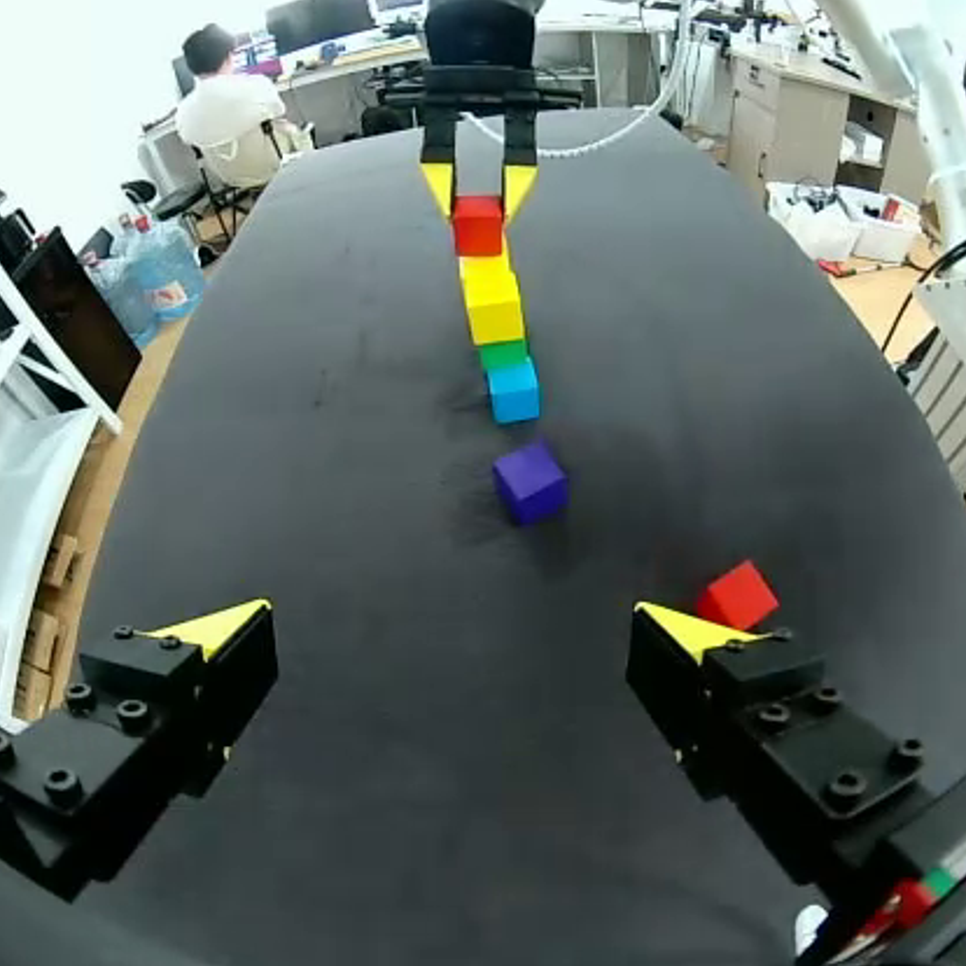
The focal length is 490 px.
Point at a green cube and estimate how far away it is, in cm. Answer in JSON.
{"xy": [498, 355], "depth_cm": 31.0}
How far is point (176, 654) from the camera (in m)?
0.07
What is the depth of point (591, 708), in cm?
21.1
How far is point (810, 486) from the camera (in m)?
0.26
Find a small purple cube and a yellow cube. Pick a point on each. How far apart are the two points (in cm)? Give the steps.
Small purple cube: at (528, 477), depth ~ 26.8 cm
Yellow cube: at (491, 292), depth ~ 27.7 cm
Difference across the image ~ 10.7 cm
Depth difference = 27.7 - 26.8 = 0.9 cm
Straight-line distance = sqrt(difference across the image**2 + depth difference**2) = sqrt(10.7**2 + 0.9**2) = 10.7 cm
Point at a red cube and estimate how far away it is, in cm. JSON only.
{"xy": [477, 211], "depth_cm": 28.1}
